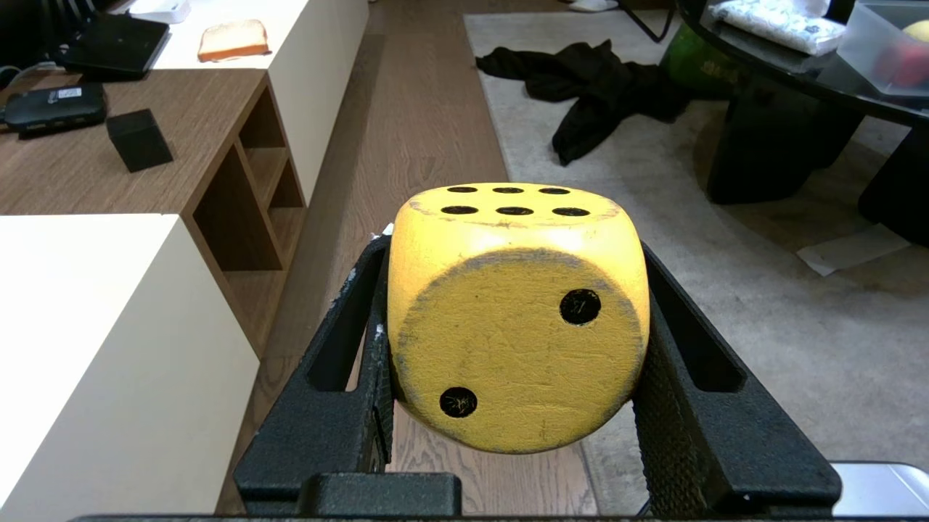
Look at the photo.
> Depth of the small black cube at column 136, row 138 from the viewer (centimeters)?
51.9 cm
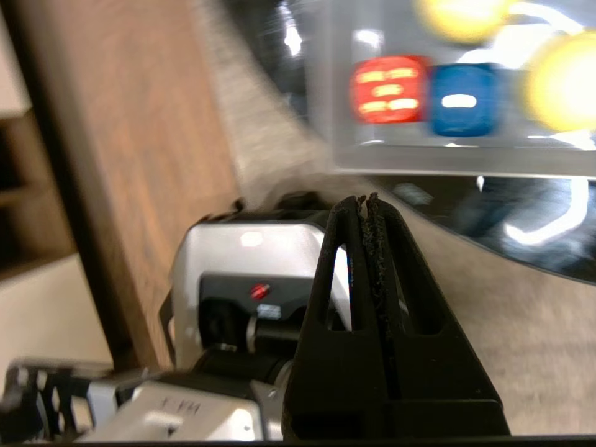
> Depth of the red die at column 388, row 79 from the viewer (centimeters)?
29.5 cm
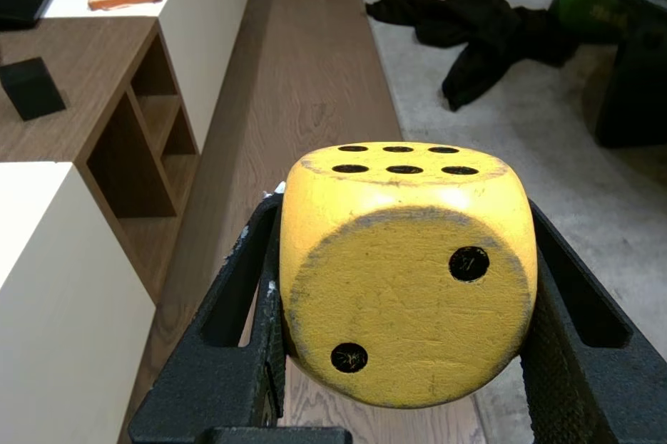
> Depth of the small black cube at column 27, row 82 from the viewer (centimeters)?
50.9 cm
